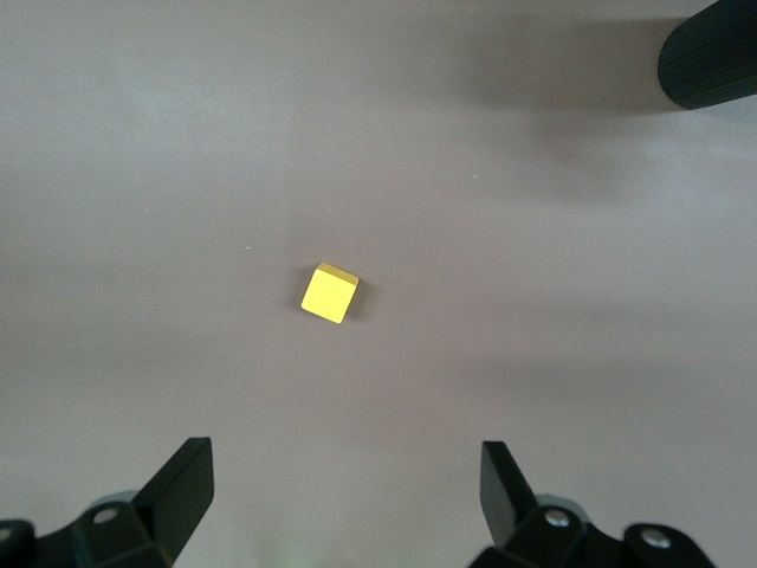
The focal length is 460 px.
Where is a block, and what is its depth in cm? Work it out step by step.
Location: (329, 292)
Endpoints: (320, 316), (340, 269)
Apparent span = √((340 − 320)² + (316 − 269)²) = 51 px
Real span ≈ 5.9 cm
Depth = focal length × real span / apparent span = 460 × 5.9 / 51 = 53.2 cm
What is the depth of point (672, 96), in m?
0.498
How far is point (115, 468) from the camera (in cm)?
63.0
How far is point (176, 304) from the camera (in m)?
0.576
